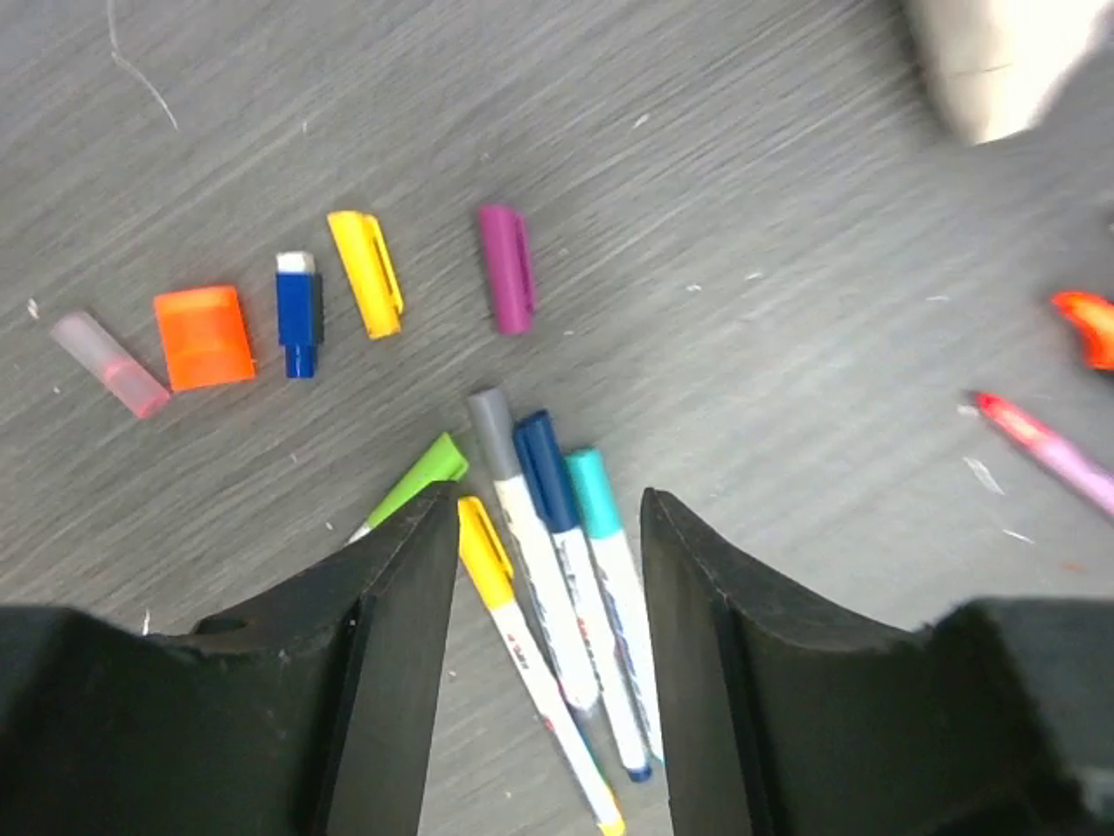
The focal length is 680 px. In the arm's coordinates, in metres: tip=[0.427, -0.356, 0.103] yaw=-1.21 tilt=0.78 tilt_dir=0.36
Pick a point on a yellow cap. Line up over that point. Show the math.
Yellow cap: at (357, 234)
Where the gripper would land: (547, 445)
Error right in the image ≈ -0.062 m
Error up in the image ≈ 0.068 m
Image right, in the arm's axes = (cos(yaw), sin(yaw)) = (cos(-1.21), sin(-1.21)) = (0.353, -0.936)
Image up, in the arm's axes = (-sin(yaw), cos(yaw)) = (0.936, 0.353)
Move = error right × image right + error up × image up = -0.062 × (0.353, -0.936) + 0.068 × (0.936, 0.353) = (0.042, 0.082) m
Target = tip + move = (0.427, -0.356) + (0.042, 0.082) = (0.469, -0.274) m
Length of the move = √(0.042² + 0.082²) = 0.092 m
Lined up before moving (within 0.02 m)? 0.092 ≥ 0.02, so no
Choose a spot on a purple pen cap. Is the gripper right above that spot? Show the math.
Purple pen cap: at (500, 225)
Where the gripper would land: (547, 445)
Error right in the image ≈ -0.016 m
Error up in the image ≈ 0.071 m
Image right, in the arm's axes = (cos(yaw), sin(yaw)) = (cos(-1.21), sin(-1.21)) = (0.353, -0.936)
Image up, in the arm's axes = (-sin(yaw), cos(yaw)) = (0.936, 0.353)
Move = error right × image right + error up × image up = -0.016 × (0.353, -0.936) + 0.071 × (0.936, 0.353) = (0.061, 0.040) m
Target = tip + move = (0.427, -0.356) + (0.061, 0.040) = (0.488, -0.316) m
Length of the move = √(0.061² + 0.040²) = 0.073 m
Lined up (within 0.02 m)? 0.073 ≥ 0.02, so no
